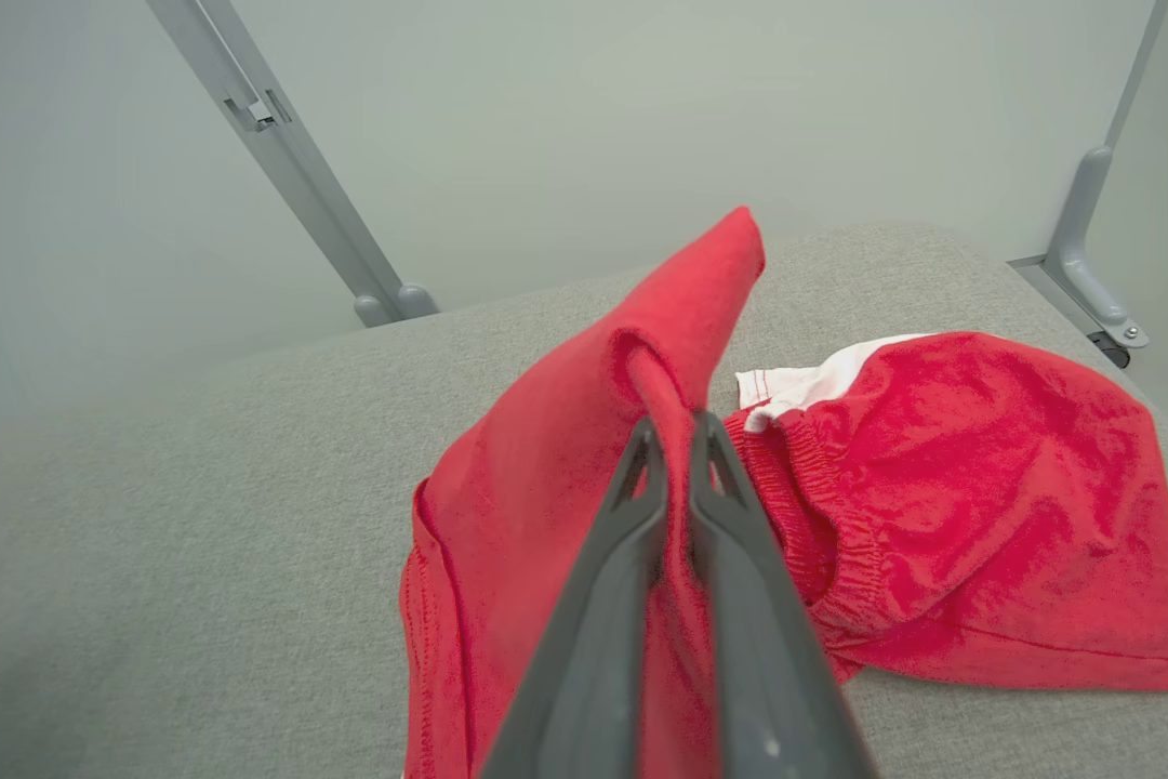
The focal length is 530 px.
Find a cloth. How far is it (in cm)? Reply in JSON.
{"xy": [950, 452], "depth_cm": 23.1}
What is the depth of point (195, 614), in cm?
27.4
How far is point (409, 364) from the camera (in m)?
0.40
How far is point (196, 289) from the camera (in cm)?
71.6
